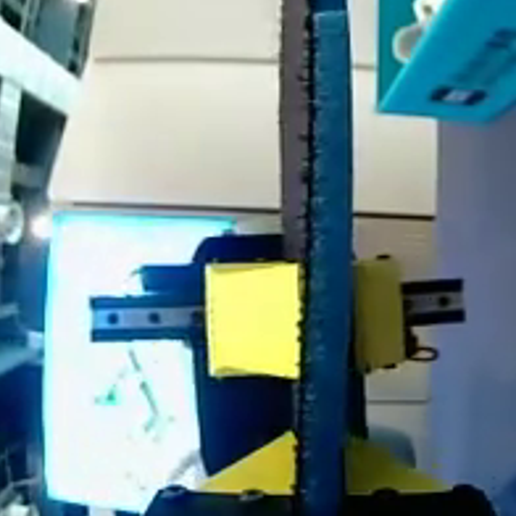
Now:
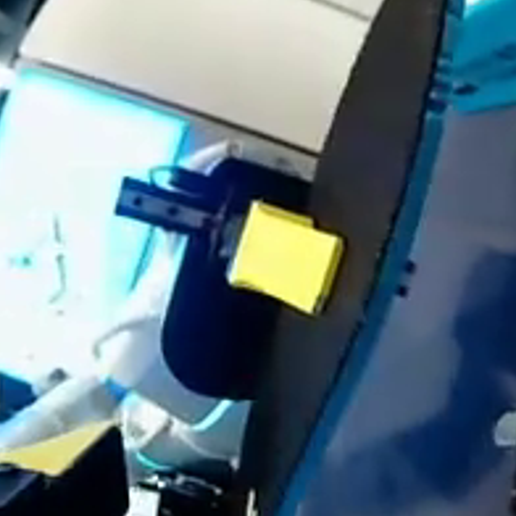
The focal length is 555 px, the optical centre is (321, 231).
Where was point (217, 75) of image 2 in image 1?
[247, 167]
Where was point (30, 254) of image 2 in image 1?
[113, 389]
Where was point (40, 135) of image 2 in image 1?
[92, 273]
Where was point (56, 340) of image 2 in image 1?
[159, 466]
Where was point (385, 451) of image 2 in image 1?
[508, 498]
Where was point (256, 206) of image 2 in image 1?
moved
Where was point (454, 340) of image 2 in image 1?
out of view
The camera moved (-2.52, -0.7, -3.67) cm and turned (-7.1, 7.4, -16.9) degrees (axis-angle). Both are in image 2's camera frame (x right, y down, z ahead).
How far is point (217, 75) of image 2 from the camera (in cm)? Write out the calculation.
Same point in image 1: (247, 167)
Lens distortion: too large to triangulate
Depth by eye ≈ 192.6 cm
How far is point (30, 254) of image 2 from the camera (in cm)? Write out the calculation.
Same point in image 1: (113, 389)
Lens distortion: too large to triangulate
Depth by eye ≈ 169.1 cm
